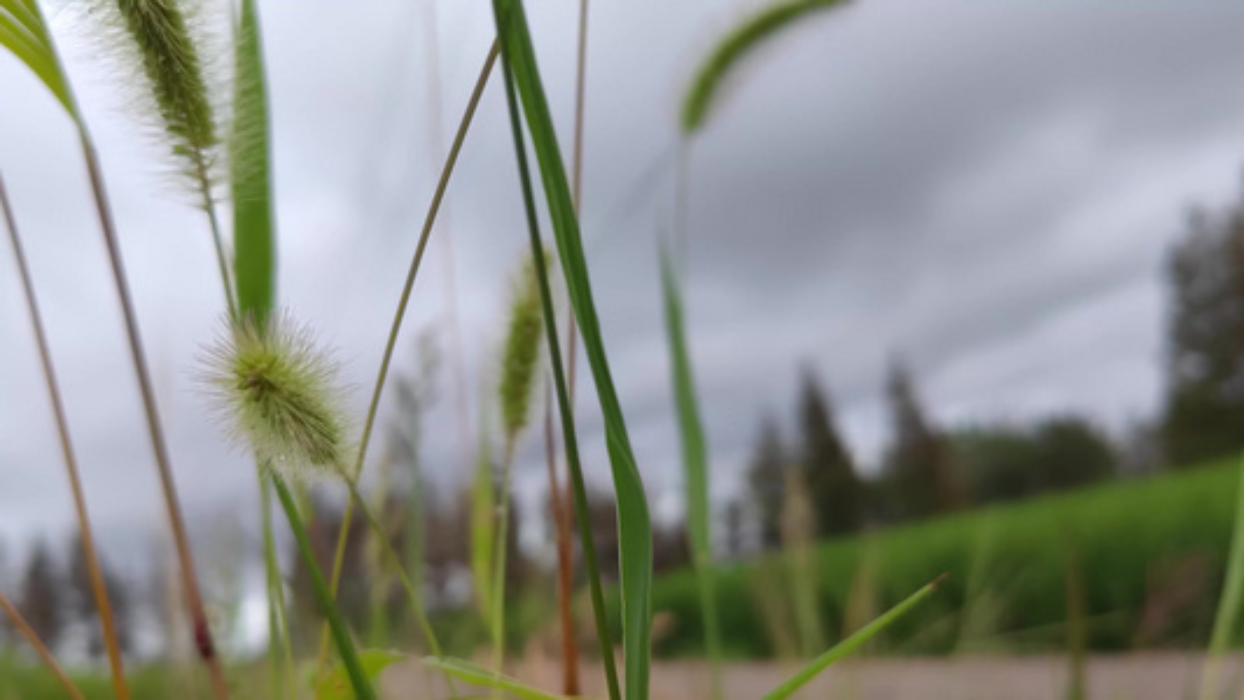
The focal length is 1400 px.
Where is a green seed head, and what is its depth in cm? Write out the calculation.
Position in the image: (521, 351)
Edge pixels: (512, 437), (530, 260)
Apparent span = √((530 - 512)² + (437 - 260)²) = 178 px
Physical span ≈ 5.8 cm
Distance from the camera = focal length × physical span / apparent span = 1400 × 5.8 / 178 = 45.6 cm
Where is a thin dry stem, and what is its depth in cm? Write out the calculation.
Position in the image: (402, 313)
Edge pixels: (318, 663), (495, 43)
Apparent span = √((495 - 318)² + (663 - 43)²) = 645 px
Physical span ≈ 15.9 cm
Distance from the camera = focal length × physical span / apparent span = 1400 × 15.9 / 645 = 34.5 cm
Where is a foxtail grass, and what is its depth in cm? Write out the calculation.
Position in the image: (514, 423)
Edge pixels: (495, 666), (533, 255)
Apparent span = √((533 - 495)² + (666 - 255)²) = 413 px
Physical span ≈ 13.3 cm
Distance from the camera = focal length × physical span / apparent span = 1400 × 13.3 / 413 = 45.1 cm
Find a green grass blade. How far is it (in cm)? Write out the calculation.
Position in the image: (484, 526)
Edge pixels: (481, 418), (488, 624)
Apparent span = √((488 - 481)² + (624 - 418)²) = 206 px
Physical span ≈ 8.2 cm
Distance from the camera = focal length × physical span / apparent span = 1400 × 8.2 / 206 = 55.7 cm
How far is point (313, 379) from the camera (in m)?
0.349
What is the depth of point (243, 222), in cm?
41.5
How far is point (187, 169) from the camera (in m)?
0.367
